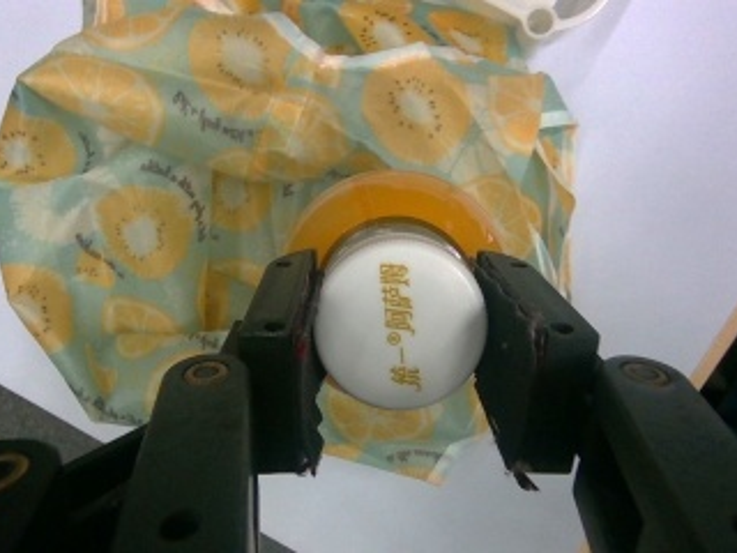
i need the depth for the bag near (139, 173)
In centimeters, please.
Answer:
22.5
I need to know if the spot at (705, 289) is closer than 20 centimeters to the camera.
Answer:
No.
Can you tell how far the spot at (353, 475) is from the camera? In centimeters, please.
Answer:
31.6
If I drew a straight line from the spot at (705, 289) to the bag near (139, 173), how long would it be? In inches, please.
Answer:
12.3
